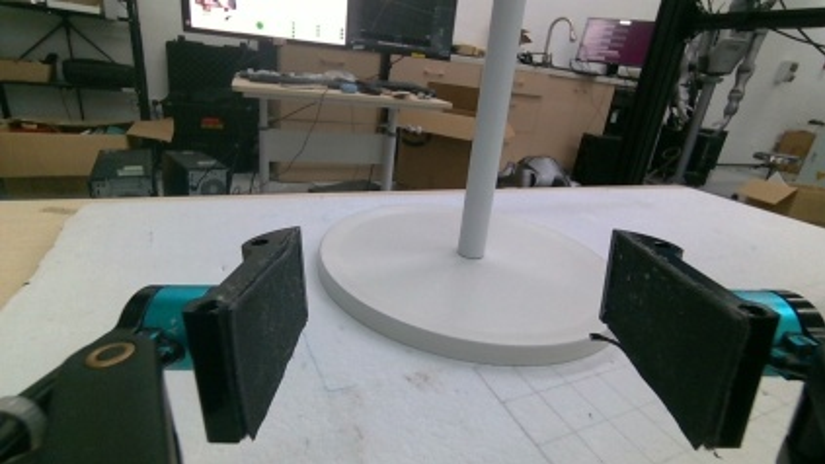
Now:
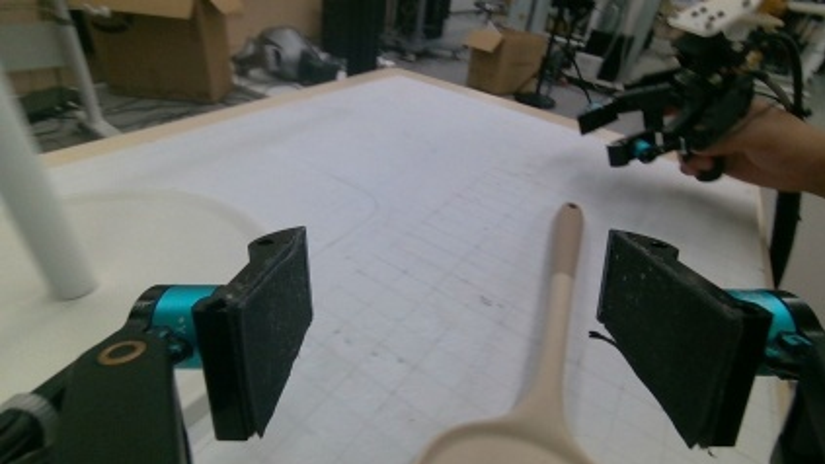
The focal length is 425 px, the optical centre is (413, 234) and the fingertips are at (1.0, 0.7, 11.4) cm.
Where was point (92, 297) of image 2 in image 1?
[481, 261]
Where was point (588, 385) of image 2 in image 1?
out of view
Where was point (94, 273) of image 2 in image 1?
[484, 247]
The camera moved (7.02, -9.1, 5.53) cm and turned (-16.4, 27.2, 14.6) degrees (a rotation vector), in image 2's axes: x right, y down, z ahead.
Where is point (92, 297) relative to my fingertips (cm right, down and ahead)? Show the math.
In image 1: (481, 261)
Lens distortion: small
Corrected for the turn = (481, 261) rotated by (16.4, -27.2, -14.6) degrees = (262, 143)
Parallax in x = 262 - 92 = 170 px
Pixels from centre = 262 - 413 = -151 px
Depth = (focal length × move right - pixels from centre × move ahead) / parallax = (425 × 7.02 - (-151) × 5.53) / 170 = (2983.5 - (-835.03)) / 170 = 3818.53 / 170 = 22.5 cm
Right of the camera ≈ -17.2 cm
Down from the camera ≈ 3.4 cm
Offset = (right, down, depth) - fingertips = (-17.2, 3.4, 22.5) - (1.0, 0.7, 11.4) = (-18.2, 2.7, 11.1) cm
Between the fingers? no
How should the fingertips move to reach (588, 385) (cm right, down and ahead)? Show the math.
In image 1: out of view, so can't triangulate
Depth ≈ 22.6 cm
Right of the camera = (x - centre x) × depth / focal length = (588 - 413) × 22.6 / 425 = 9.3 cm
Down from the camera = (y - centre y) × depth / focal length = (385 - 234) × 22.6 / 425 = 8.0 cm
Offset = (right, down, depth) - fingertips = (9.3, 8.0, 22.6) - (1.0, 0.7, 11.4) = (8.3, 7.3, 11.2) cm
Between the fingers? no
